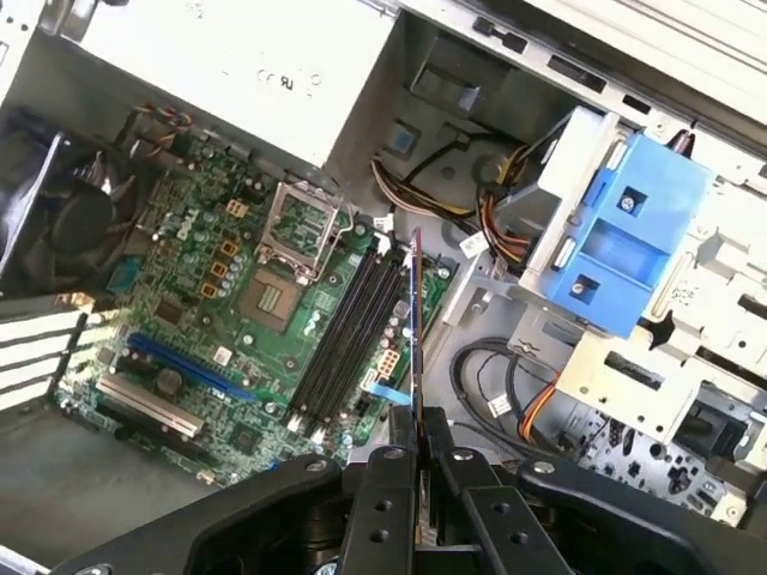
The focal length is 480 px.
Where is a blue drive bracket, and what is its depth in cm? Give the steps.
Position in the image: (638, 209)
Endpoints: (579, 315), (668, 149)
Size in the image = sqrt((668 - 579)^2 + (315 - 149)^2) = 188 px
Actual size: about 8.1 cm
Distance from the camera = focal length * actual size / size in the image = 480 * 8.1 / 188 = 20.7 cm
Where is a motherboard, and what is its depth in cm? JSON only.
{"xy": [246, 344], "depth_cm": 37.2}
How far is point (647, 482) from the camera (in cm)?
28.0
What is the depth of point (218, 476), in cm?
38.1
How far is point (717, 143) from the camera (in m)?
0.20
